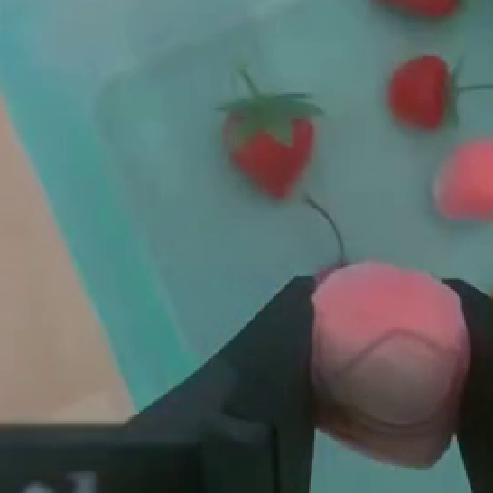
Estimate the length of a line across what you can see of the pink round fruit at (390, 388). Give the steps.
Actual span ≈ 3.0 cm
Edge pixels: (390, 266), (390, 461)
Span in pixels = 461 - 266 = 195 px
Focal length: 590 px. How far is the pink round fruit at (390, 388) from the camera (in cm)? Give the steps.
Distance from the camera = focal length * actual span / span in pixels = 590 * 3.0 / 195 = 9.1 cm
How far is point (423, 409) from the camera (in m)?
0.08
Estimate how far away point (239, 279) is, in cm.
21.6
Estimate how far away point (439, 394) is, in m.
0.09
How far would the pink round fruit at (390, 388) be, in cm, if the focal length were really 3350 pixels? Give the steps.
Distance from the camera = focal length * actual span / span in pixels = 3350 * 3.0 / 195 = 51.5 cm
